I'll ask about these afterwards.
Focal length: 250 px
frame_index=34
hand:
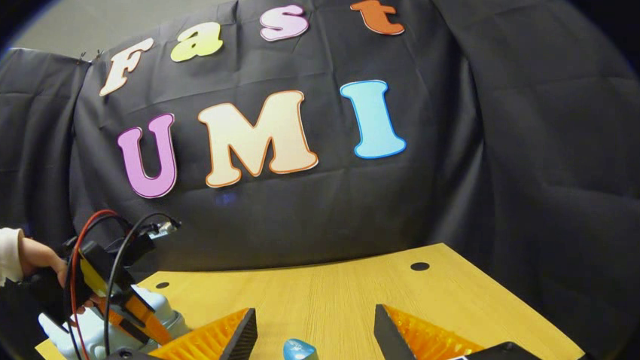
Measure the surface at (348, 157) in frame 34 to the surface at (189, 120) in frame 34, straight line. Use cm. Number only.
56.5
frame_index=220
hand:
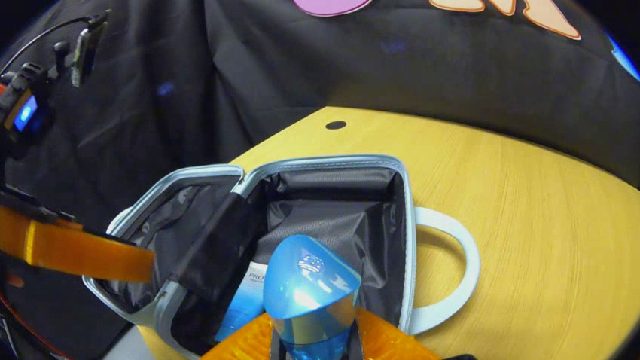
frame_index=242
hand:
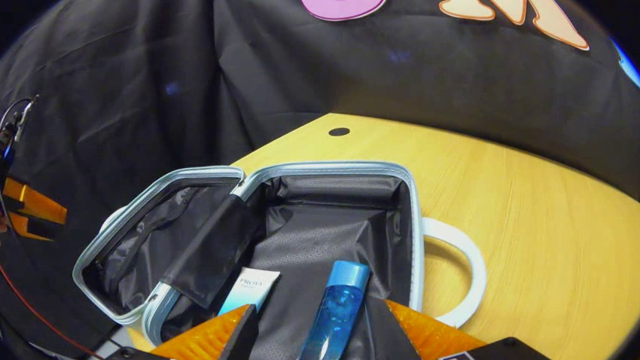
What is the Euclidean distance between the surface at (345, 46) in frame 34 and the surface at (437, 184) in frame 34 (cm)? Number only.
65.1
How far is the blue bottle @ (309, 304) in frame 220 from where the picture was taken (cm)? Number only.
7.4
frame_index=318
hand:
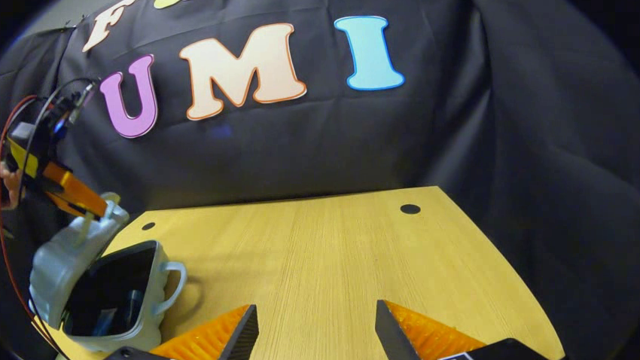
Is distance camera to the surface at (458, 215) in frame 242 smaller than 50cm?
yep
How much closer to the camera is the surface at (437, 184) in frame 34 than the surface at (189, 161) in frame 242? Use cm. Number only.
23.1
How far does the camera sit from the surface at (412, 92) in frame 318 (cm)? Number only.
64.2
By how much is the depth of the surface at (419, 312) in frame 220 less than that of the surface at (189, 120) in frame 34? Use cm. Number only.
58.0
